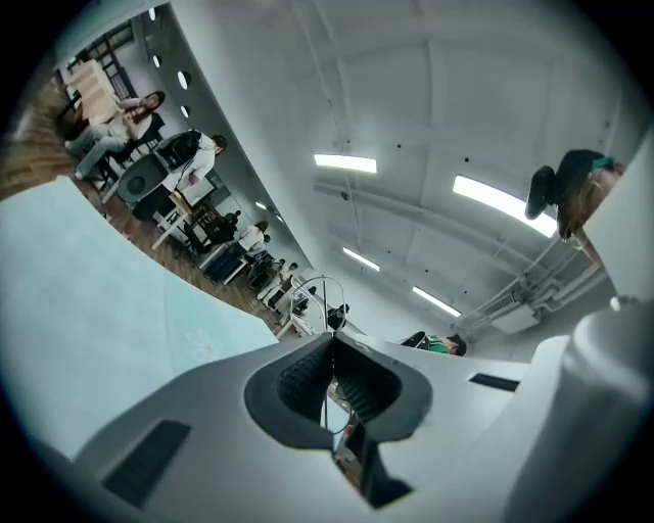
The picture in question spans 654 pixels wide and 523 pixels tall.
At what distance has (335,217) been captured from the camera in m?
4.450

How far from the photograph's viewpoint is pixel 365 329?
151.89 inches

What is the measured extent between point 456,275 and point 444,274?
287 millimetres

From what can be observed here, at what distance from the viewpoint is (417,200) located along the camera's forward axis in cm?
254.5

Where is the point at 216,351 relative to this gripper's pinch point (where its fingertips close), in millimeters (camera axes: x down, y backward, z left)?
(222, -244, 343)

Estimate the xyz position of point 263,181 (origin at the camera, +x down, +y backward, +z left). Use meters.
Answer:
(-1.671, -2.967, 1.428)

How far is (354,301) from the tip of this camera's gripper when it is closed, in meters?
4.406

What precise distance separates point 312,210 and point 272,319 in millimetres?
3084

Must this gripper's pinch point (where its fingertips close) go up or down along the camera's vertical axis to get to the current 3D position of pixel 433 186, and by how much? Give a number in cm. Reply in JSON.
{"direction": "up", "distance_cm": 125.1}

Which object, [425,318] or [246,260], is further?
[425,318]

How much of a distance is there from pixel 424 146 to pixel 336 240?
3734 mm

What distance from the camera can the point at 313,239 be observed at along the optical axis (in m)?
4.791

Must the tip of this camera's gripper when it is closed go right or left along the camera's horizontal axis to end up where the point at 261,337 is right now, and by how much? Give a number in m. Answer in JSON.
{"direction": "left", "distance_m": 0.364}

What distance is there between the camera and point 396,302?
4077mm

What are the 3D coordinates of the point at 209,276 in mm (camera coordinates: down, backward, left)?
(312, -2328, 2117)

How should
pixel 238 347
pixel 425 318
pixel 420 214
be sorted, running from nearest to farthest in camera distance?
1. pixel 238 347
2. pixel 420 214
3. pixel 425 318

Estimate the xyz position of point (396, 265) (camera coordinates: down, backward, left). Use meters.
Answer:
(0.173, -4.037, -1.853)

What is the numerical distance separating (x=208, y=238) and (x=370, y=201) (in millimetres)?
3121

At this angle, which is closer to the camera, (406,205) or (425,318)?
(406,205)

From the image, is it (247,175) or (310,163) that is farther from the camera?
(247,175)

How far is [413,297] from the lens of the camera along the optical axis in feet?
12.976

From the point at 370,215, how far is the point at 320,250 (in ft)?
7.344

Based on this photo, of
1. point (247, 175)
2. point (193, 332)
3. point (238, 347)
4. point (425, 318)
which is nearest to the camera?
point (193, 332)

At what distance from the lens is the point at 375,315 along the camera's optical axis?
4006mm

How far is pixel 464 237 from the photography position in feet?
7.163

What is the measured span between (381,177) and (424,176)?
0.835 m

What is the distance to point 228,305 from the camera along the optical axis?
0.703 meters
